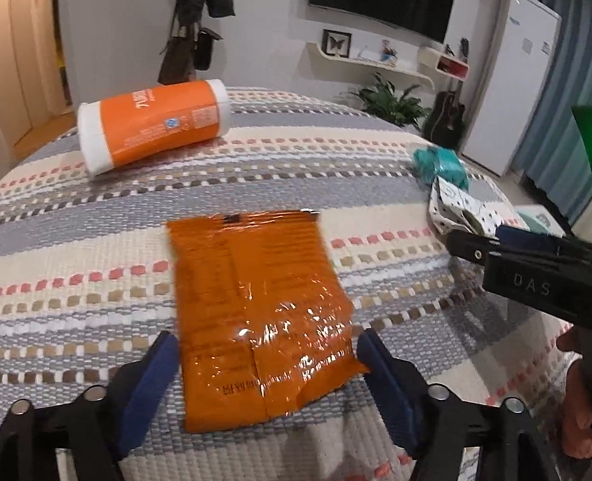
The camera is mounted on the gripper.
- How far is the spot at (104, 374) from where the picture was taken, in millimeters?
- 99 mm
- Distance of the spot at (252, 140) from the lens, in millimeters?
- 250 mm
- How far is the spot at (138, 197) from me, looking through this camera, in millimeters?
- 178 mm
